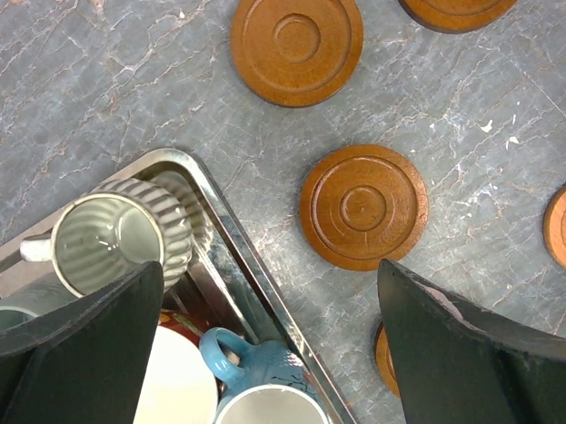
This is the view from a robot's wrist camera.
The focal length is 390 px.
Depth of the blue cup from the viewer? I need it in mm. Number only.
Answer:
278
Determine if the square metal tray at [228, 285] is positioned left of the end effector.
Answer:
yes
